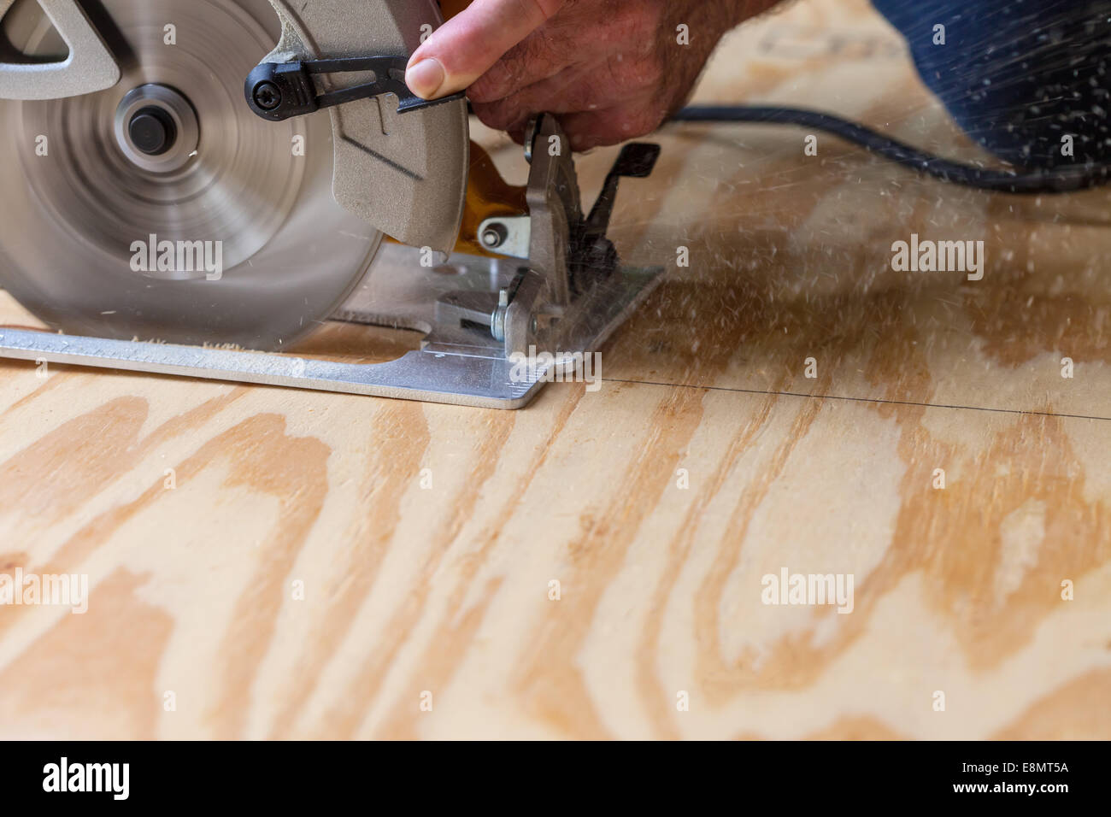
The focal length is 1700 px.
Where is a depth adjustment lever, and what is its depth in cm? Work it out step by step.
Location: (304, 96)
Edge pixels: (244, 91), (462, 95)
Span in pixels = sqrt((462 - 244)^2 + (95 - 91)^2) = 218 px
Actual span: about 9.5 cm
Depth = focal length * actual span / span in pixels = 1700 * 9.5 / 218 = 74.1 cm
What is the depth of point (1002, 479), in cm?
70.4
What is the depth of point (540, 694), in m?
0.600
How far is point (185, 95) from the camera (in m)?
0.782
